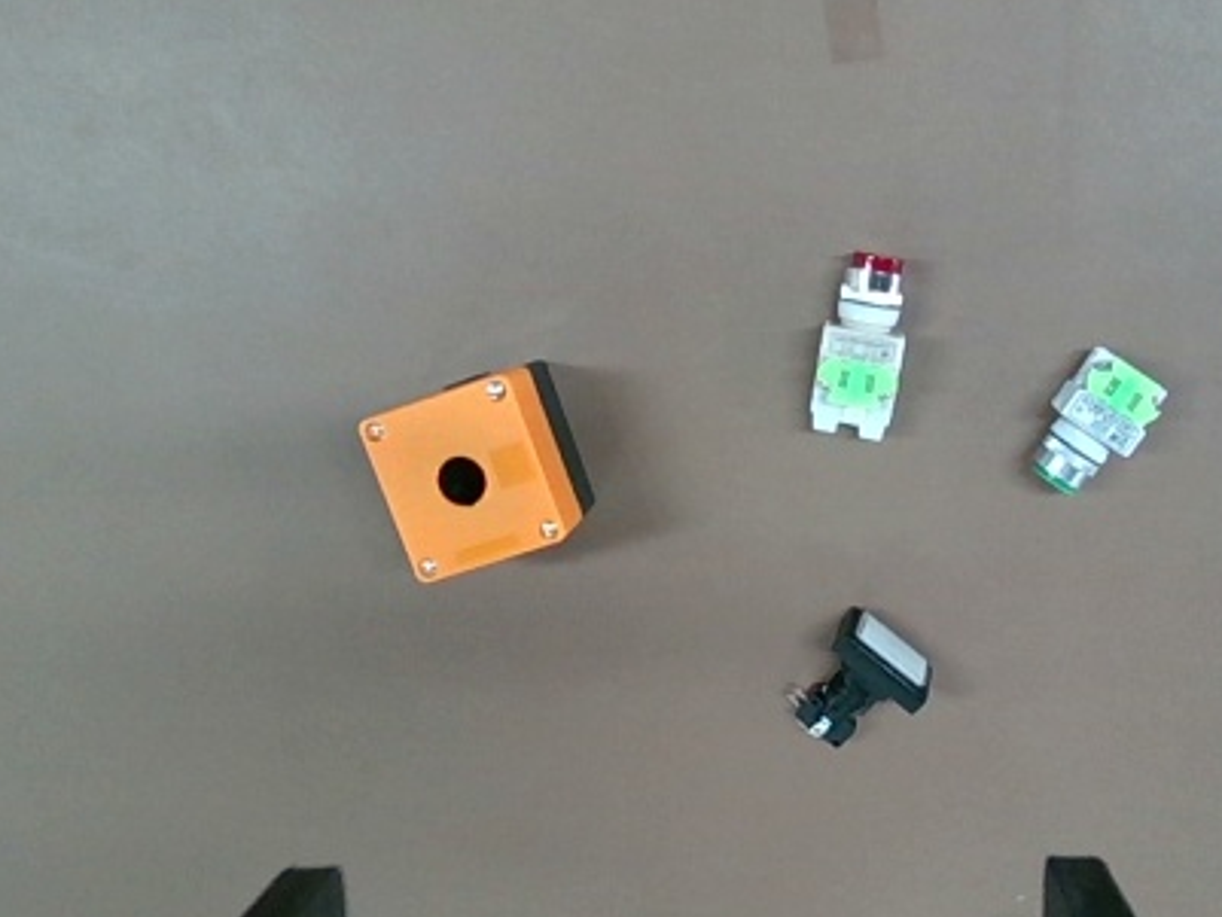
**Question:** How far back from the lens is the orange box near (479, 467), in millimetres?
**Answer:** 521 mm

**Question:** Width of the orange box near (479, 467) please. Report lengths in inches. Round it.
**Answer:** 3 in

